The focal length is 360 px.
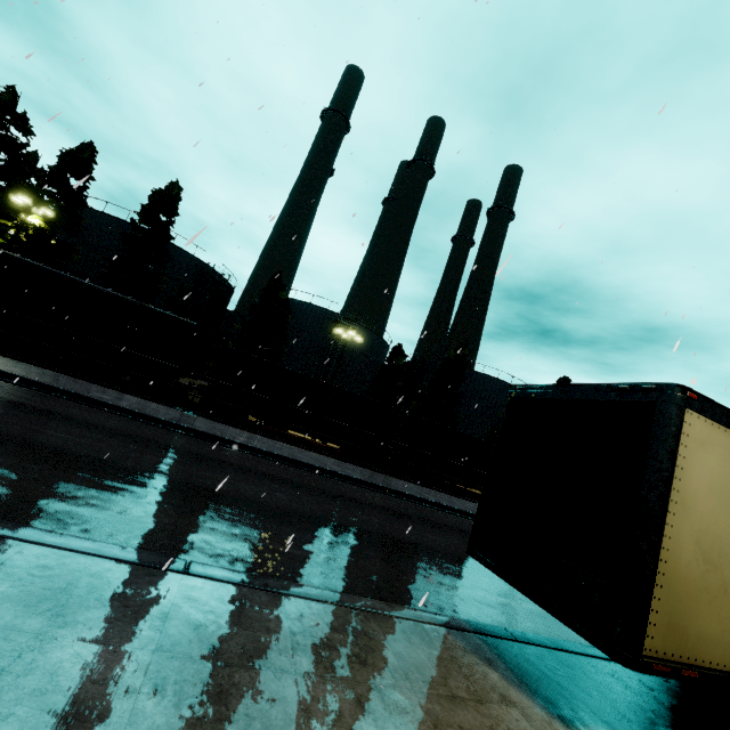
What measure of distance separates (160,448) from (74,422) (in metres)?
2.39

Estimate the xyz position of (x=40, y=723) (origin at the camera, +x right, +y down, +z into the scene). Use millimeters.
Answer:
(-1820, 2012, 2047)

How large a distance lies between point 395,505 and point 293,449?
7002 mm

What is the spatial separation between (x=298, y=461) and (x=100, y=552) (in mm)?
12181

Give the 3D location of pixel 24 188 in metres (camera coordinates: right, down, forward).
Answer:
(-29.88, -15.47, 32.03)

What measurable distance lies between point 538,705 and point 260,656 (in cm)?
301

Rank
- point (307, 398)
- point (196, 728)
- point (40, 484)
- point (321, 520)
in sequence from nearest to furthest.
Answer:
point (196, 728) → point (40, 484) → point (321, 520) → point (307, 398)

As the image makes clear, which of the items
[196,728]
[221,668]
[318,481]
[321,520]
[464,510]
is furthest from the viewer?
[464,510]

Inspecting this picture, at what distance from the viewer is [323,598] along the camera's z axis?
4508mm

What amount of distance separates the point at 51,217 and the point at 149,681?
113 feet

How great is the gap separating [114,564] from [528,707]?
4.52 meters

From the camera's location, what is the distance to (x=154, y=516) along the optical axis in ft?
19.5

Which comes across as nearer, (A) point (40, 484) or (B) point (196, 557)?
(B) point (196, 557)

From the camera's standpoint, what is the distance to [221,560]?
5.22m

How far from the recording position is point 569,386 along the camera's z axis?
5242mm

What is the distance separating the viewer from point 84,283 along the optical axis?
64.5ft

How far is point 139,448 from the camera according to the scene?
9.88 meters

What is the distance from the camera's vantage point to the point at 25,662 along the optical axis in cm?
238

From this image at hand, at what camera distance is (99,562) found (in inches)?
146

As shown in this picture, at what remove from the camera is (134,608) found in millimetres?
3227

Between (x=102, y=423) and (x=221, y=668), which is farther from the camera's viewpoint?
(x=102, y=423)

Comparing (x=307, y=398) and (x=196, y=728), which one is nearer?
(x=196, y=728)

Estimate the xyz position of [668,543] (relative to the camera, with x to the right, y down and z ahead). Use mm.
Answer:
(3092, 1816, 3713)
